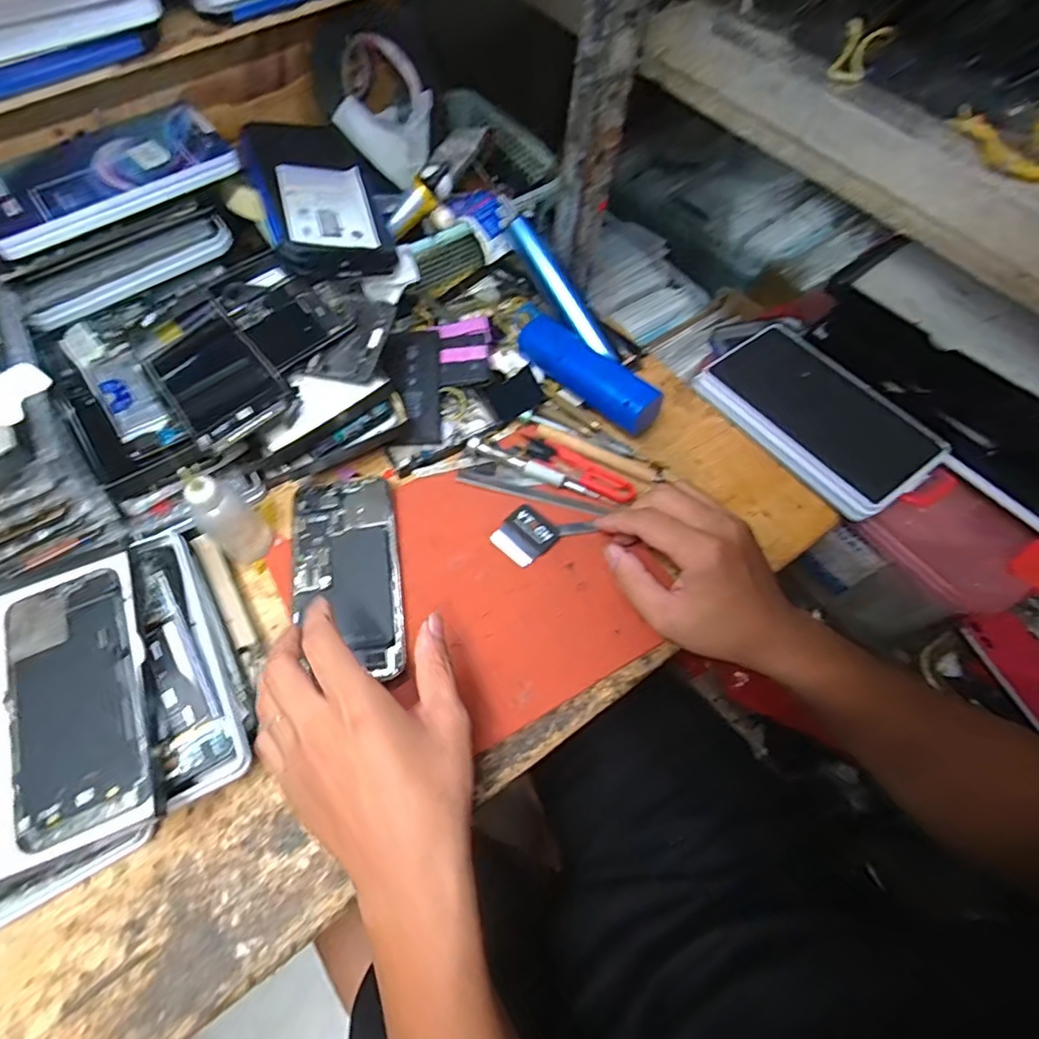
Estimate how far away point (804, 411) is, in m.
0.494
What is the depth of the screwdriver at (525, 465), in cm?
46.7
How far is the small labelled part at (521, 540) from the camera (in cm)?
44.5
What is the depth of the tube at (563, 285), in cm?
50.2
